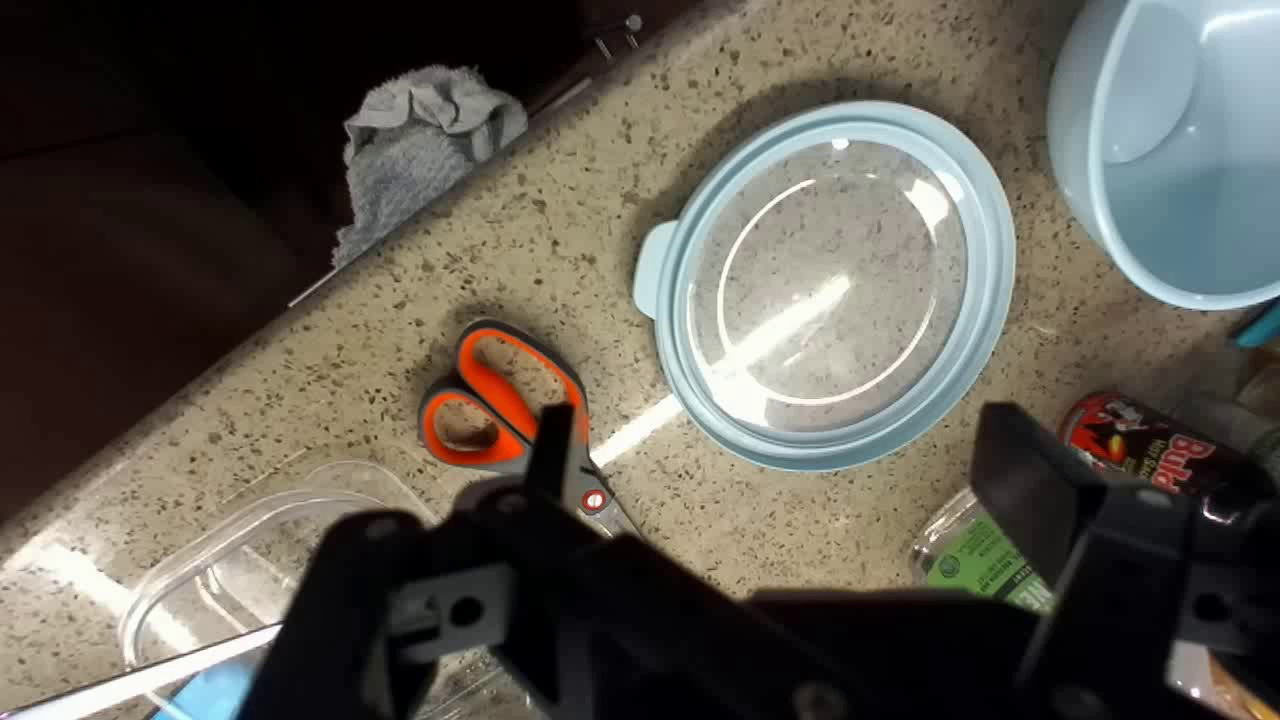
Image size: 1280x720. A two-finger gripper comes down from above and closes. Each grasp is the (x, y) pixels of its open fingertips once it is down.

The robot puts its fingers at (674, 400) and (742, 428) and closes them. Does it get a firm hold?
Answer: No

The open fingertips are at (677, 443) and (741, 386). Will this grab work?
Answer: Yes

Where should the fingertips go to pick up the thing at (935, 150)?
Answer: [[843, 166], [863, 82]]

